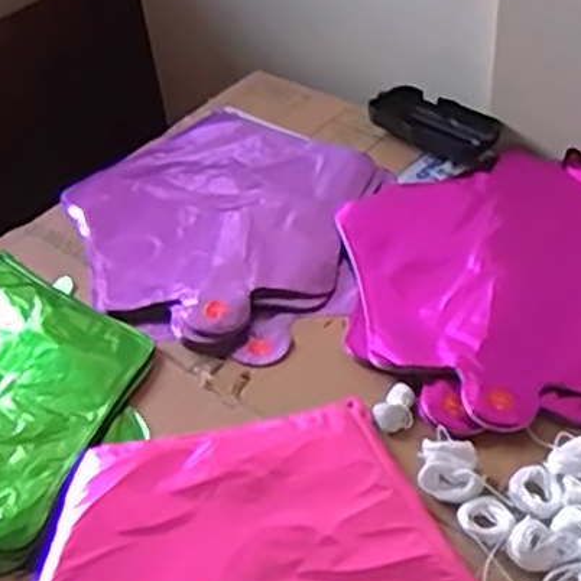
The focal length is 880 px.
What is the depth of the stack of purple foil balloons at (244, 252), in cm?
65.9
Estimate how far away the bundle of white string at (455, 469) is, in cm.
47.9
